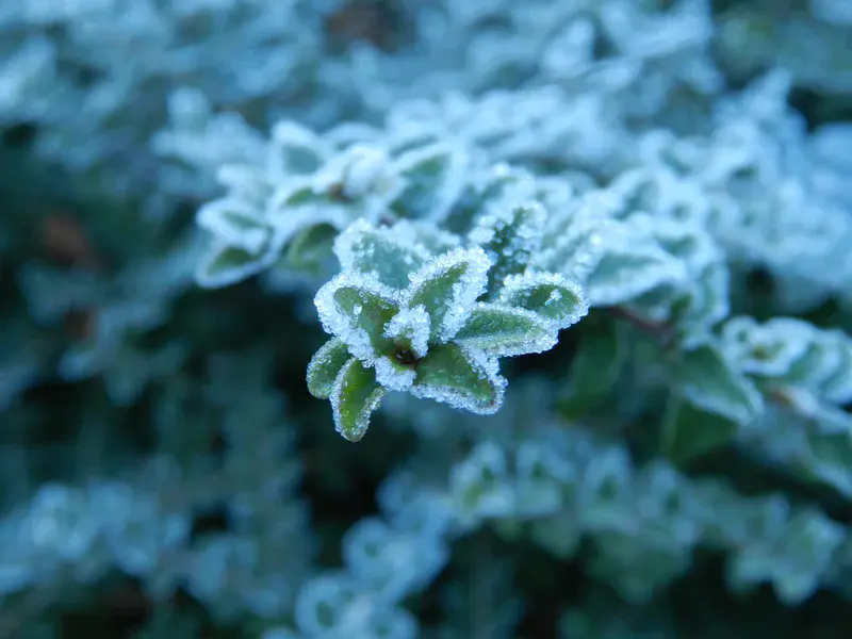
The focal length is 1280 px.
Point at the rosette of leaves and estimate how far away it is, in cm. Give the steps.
Pixel: (427, 323)
Opposite edges: (314, 355), (585, 299)
Size in the image = √((585 − 314)² + (355 − 299)²) = 277 px
Real size ≈ 2.4 cm
Distance from the camera = focal length × real size / size in the image = 1280 × 2.4 / 277 = 11.1 cm
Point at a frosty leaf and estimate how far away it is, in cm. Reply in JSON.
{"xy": [506, 331], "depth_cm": 11.3}
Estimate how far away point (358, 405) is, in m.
0.112
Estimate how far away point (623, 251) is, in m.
0.140
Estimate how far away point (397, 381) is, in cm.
11.1
